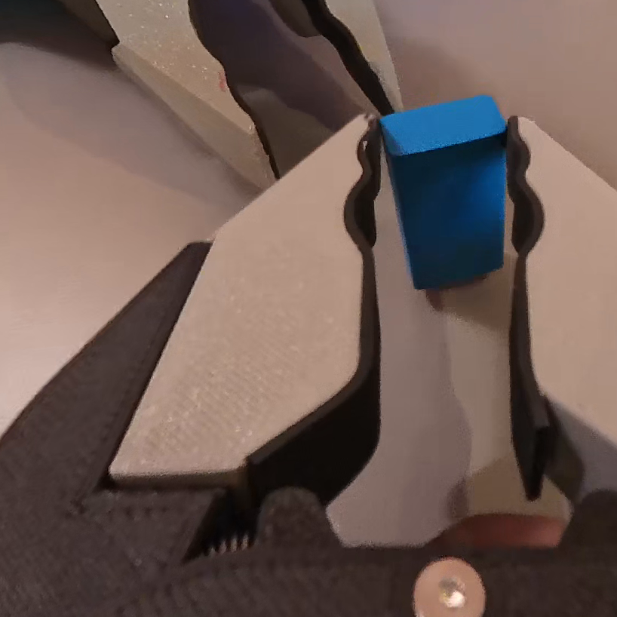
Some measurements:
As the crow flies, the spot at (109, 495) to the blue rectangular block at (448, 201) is 11 cm.
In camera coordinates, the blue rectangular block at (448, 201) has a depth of 15 cm.
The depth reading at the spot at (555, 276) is 8 cm.
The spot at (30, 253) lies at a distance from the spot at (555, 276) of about 19 cm.
